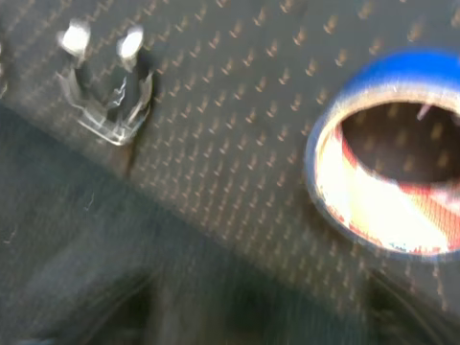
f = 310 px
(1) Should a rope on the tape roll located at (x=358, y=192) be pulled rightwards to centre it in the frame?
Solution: no
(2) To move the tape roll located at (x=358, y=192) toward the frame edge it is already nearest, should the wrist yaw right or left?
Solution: left
